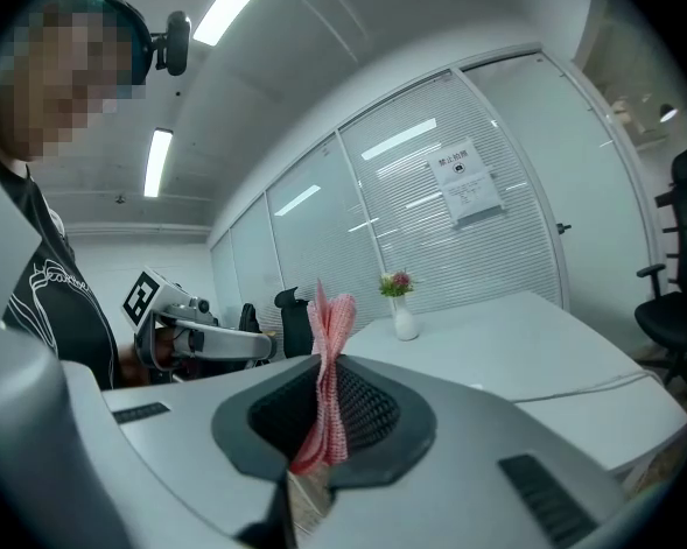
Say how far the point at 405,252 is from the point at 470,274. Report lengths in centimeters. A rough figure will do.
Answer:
45 centimeters
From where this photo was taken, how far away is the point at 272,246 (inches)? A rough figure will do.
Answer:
77 inches
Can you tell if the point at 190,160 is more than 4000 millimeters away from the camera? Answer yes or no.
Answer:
no
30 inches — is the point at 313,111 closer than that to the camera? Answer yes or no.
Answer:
no
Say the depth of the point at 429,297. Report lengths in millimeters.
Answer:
1111 millimeters
